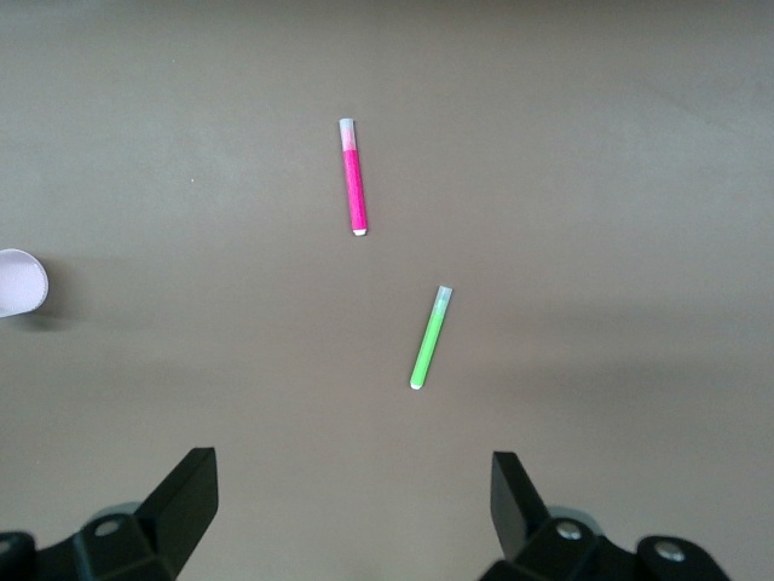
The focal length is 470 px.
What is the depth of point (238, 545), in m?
0.63
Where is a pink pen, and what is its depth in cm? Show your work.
Location: (345, 124)
Edges: (346, 118), (360, 235)
Size in pixels = √((360 - 346)² + (235 - 118)²) = 118 px
True size ≈ 13.3 cm
Distance = focal length · true size / size in pixels = 470 · 13.3 / 118 = 53.0 cm
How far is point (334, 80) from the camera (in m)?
0.53
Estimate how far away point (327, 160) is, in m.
0.55
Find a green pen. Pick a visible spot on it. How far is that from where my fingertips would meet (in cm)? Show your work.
Where the fingertips would meet: at (359, 462), depth ≈ 16.4 cm
Green pen: at (444, 293), depth ≈ 56.3 cm
Ahead = object depth - fingertip depth = 56.3 - 16.4 = 39.9 cm
Right of the fingertips ≈ 7.6 cm
Down from the fingertips ≈ -5.8 cm
Distance = √(ahead² + right² + down²) = √(39.9² + 7.6² + (-5.8)²) = 41.0 cm
